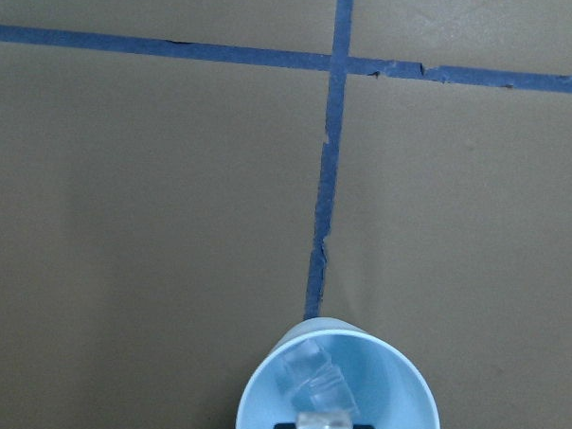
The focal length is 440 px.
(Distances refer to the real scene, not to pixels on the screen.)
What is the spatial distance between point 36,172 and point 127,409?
0.483ft

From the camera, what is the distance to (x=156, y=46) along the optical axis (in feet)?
0.847

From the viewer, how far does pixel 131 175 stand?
256 mm

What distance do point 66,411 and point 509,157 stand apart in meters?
0.292

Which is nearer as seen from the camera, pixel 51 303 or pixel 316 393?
pixel 316 393

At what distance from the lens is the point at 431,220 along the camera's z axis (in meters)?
0.249

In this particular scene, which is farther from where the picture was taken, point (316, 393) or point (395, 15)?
point (395, 15)

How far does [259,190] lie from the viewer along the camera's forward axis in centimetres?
25.3

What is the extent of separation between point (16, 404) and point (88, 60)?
0.673ft

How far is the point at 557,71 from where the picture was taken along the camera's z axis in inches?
9.85

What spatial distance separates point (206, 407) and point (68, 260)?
0.116 meters

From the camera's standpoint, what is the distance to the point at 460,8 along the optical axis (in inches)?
9.98

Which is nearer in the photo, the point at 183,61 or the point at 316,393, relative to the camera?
the point at 316,393

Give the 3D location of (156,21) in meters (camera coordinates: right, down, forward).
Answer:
(-0.076, -0.114, 0.259)

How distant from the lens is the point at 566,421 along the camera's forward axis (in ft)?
0.793

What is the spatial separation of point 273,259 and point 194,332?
0.201 feet

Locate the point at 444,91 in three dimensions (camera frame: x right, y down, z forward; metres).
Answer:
(0.091, -0.071, 0.252)

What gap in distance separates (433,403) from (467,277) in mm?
103

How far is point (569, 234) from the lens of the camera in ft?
0.808

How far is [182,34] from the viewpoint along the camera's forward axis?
0.258 m

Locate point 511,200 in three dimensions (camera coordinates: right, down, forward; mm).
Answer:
(128, -8, 248)
